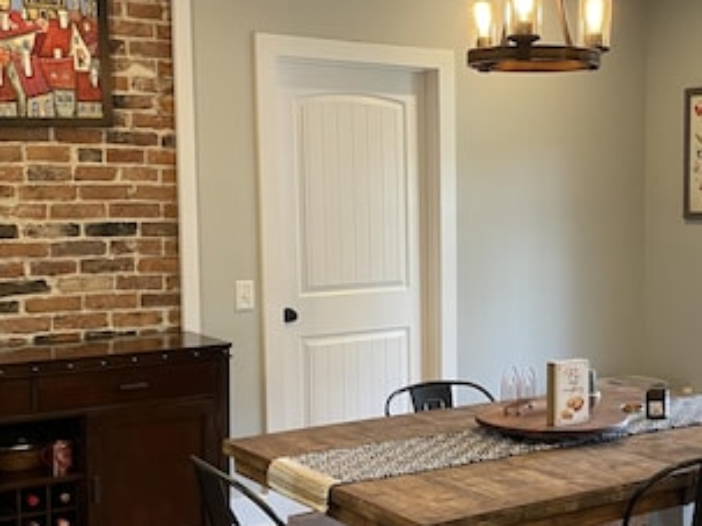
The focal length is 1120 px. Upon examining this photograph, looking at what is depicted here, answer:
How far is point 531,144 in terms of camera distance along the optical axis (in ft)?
18.0

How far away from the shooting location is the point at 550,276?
18.4 feet

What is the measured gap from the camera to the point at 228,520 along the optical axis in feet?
8.49

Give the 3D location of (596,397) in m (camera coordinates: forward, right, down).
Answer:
(3.40, 0.76, 0.42)

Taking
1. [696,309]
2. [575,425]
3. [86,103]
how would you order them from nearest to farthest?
[575,425] → [86,103] → [696,309]

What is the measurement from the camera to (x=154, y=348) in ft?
13.5

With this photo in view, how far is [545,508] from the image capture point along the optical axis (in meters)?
2.50

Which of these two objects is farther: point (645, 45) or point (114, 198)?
point (645, 45)

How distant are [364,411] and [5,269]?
1727mm

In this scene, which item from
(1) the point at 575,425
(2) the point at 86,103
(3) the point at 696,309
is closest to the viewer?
(1) the point at 575,425

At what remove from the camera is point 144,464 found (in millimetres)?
4091

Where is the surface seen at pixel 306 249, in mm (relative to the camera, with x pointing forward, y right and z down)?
(4941, -186, -60)

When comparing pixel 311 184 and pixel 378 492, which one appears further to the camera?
pixel 311 184

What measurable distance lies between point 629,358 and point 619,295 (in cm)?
36

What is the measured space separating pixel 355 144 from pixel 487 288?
3.20 ft

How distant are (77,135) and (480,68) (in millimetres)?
1978

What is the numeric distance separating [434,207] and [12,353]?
205cm

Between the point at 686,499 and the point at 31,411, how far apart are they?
2227 millimetres

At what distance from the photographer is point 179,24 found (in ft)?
15.0

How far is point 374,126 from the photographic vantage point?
5115mm

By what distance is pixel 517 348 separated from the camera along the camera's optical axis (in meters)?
5.52

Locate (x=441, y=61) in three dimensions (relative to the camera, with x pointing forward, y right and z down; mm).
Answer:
(5170, 422, -931)
